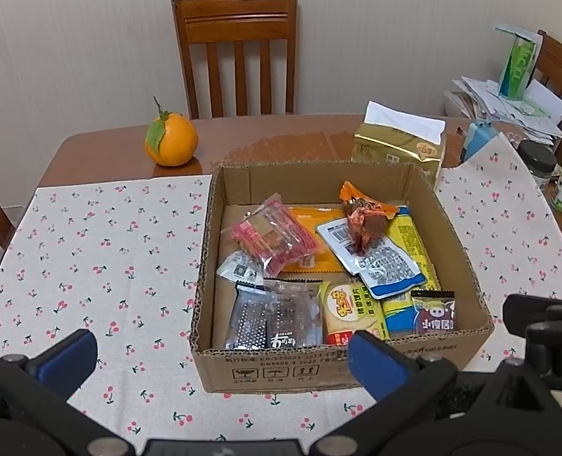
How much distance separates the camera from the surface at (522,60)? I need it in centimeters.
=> 100.9
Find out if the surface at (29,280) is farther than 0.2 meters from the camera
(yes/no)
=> Yes.
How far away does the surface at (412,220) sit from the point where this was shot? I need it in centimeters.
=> 47.7
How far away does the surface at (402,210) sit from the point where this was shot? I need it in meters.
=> 0.471
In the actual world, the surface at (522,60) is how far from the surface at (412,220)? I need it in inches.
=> 38.9
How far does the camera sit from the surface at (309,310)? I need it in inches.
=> 13.5
